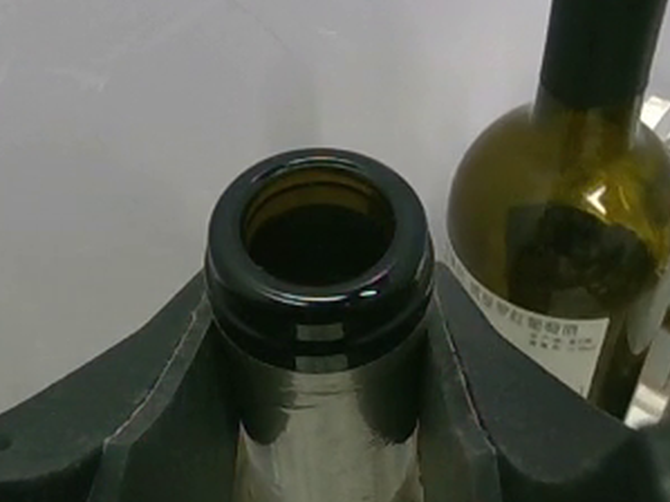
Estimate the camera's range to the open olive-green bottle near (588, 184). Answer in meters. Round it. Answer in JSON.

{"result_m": 0.24}

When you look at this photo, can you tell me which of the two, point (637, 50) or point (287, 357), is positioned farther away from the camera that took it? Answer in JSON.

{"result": "point (637, 50)"}

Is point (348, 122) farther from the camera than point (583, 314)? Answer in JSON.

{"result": true}

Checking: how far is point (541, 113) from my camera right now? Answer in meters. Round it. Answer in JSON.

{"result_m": 0.24}

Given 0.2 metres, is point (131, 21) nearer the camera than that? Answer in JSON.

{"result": false}

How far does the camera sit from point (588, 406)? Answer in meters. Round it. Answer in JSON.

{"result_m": 0.09}

